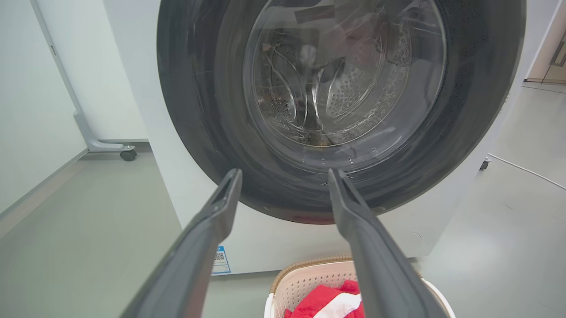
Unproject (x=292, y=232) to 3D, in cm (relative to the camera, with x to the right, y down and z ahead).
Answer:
(1.8, 13.2, 44.8)

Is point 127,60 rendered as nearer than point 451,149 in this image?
Yes

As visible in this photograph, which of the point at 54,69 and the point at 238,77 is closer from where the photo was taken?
the point at 238,77

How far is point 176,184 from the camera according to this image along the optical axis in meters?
0.367

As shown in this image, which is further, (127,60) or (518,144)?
(518,144)

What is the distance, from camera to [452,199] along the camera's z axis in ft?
1.435

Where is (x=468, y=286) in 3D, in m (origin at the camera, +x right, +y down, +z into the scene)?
(0.486, 0.311, 0.538)

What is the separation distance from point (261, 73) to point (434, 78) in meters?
0.262

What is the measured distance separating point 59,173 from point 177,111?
43.21 inches

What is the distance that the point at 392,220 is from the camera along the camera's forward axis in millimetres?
450

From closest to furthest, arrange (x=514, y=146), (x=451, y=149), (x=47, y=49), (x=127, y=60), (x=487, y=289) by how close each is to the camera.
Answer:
(x=127, y=60) < (x=451, y=149) < (x=487, y=289) < (x=47, y=49) < (x=514, y=146)

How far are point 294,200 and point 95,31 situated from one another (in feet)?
3.583

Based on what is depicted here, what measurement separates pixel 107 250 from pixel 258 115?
2.141ft

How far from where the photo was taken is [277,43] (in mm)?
288

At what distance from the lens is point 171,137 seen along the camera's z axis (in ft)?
1.054

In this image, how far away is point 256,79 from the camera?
298mm

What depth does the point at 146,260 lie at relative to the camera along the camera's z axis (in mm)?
596

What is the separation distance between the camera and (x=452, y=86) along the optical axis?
31.5 centimetres

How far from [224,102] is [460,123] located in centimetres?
36.4

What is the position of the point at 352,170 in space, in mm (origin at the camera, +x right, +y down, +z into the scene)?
(122, 3, 378)

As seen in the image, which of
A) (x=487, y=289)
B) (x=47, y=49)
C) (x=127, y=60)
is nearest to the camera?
(x=127, y=60)

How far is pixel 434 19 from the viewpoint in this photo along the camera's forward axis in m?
0.272

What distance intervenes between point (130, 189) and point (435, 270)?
1092 millimetres
